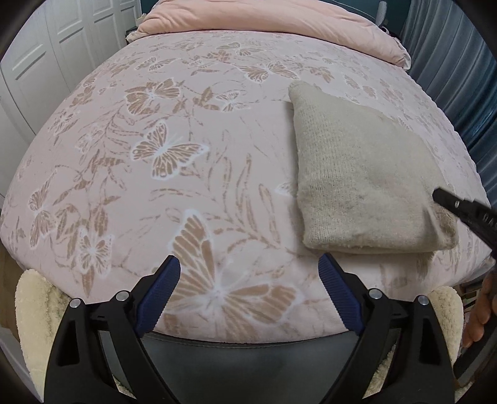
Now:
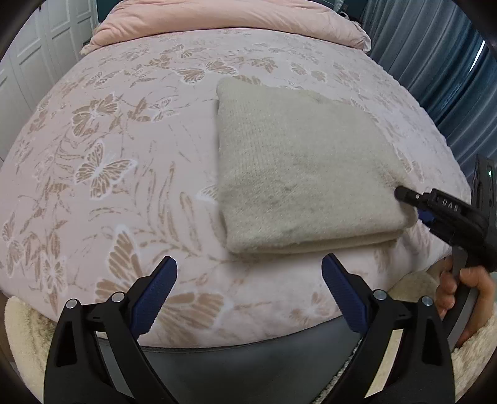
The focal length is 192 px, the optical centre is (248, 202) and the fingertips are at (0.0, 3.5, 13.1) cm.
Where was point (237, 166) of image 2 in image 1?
[318, 170]
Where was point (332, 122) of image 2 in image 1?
[393, 139]
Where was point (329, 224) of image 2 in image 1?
[387, 234]
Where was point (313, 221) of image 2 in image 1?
[377, 230]
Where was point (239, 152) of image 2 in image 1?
[320, 157]
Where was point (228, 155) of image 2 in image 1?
[309, 158]
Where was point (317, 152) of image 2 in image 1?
[384, 168]
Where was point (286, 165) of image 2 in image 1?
[361, 176]
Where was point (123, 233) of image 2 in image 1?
[193, 218]
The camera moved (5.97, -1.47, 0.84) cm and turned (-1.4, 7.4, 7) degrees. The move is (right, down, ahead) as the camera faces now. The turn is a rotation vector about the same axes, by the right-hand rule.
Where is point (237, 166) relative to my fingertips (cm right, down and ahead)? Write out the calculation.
Match in image 1: (318, 170)
Lens distortion: too large to triangulate
Depth by eye ≈ 17.0 cm
Right of the camera = (x - centre x) × depth / focal length = (237 - 248) × 17.0 / 192 = -1.0 cm
Down from the camera = (y - centre y) × depth / focal length = (166 - 202) × 17.0 / 192 = -3.2 cm
Offset = (right, down, depth) - fingertips = (-1.0, -3.2, 17.0) - (0.0, 3.5, 13.1) = (-1.0, -6.7, 3.9) cm
Is that point where the fingertips would close? no
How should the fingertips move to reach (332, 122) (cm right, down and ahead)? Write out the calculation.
Match in image 1: (393, 139)
Lens distortion: too large to triangulate
Depth by eye ≈ 23.1 cm
Right of the camera ≈ 11.7 cm
Down from the camera ≈ -11.1 cm
Offset = (right, down, depth) - fingertips = (11.7, -11.1, 23.1) - (0.0, 3.5, 13.1) = (11.7, -14.6, 10.0) cm
Is that point where the fingertips would close? no
